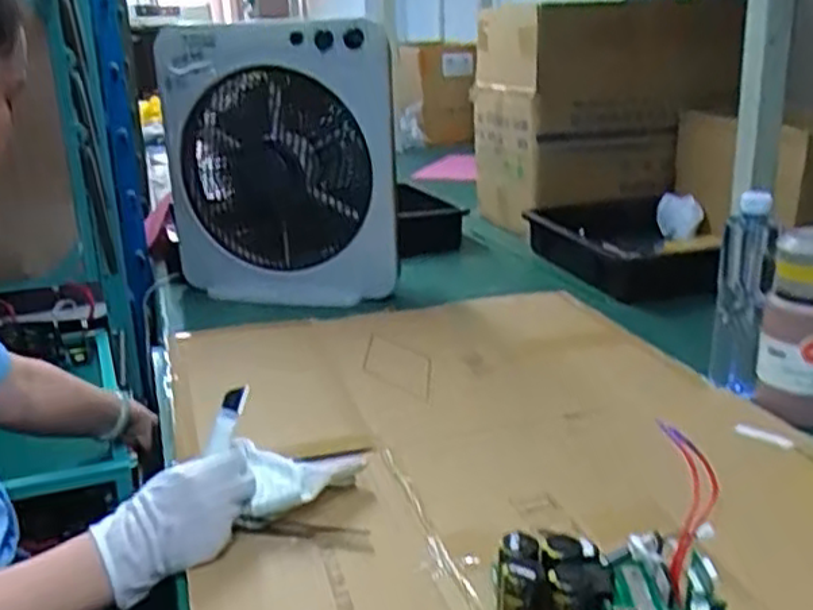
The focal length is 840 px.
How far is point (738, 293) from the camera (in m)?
0.926
